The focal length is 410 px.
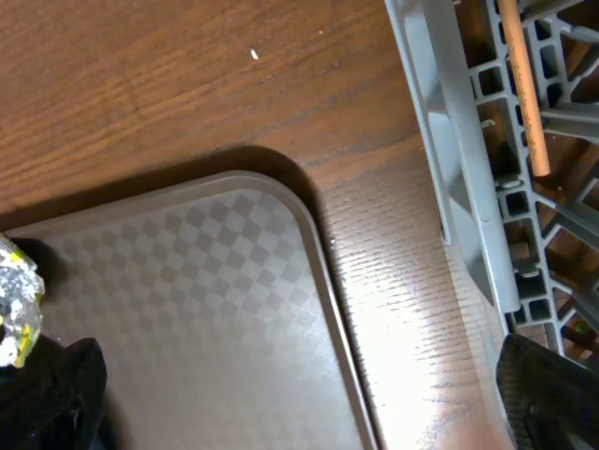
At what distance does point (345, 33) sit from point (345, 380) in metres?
0.230

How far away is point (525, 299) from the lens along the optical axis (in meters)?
0.234

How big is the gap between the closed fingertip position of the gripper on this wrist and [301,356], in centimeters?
20.8

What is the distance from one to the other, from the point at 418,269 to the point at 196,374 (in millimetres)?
188

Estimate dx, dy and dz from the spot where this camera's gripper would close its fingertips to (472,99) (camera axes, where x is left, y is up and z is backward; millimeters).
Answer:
(-60, 77, -42)

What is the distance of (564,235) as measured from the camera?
0.780 ft

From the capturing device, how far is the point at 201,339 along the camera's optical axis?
305 mm

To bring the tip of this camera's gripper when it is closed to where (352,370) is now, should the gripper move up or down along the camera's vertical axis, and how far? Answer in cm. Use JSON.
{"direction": "down", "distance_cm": 6.9}

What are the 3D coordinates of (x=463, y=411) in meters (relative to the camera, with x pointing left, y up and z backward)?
(-0.116, -0.132, -0.288)

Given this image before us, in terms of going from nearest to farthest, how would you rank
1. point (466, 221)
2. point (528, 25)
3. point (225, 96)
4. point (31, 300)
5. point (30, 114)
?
point (466, 221) < point (528, 25) < point (225, 96) < point (30, 114) < point (31, 300)

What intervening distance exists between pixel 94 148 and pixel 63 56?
0.061 m

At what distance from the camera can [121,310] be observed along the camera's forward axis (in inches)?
12.19

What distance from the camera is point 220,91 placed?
0.249 metres

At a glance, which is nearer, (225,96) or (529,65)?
(529,65)

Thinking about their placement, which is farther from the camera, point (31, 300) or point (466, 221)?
point (31, 300)

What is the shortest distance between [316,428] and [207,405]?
0.088 m

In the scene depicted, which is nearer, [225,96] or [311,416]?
[225,96]

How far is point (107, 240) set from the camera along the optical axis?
293mm

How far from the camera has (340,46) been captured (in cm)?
23.0

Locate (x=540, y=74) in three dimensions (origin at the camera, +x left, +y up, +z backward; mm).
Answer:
(-119, 74, -200)

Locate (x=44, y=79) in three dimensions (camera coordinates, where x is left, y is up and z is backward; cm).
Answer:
(17.2, 9.8, -26.6)

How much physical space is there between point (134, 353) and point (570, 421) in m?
0.313

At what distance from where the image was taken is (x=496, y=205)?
0.474ft

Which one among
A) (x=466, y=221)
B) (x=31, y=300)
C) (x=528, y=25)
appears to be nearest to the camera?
(x=466, y=221)

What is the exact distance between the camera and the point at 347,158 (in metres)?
0.248

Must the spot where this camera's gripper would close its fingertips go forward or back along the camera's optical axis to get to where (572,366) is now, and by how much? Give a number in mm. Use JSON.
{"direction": "back", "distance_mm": 19}

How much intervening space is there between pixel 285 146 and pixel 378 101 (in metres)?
0.062
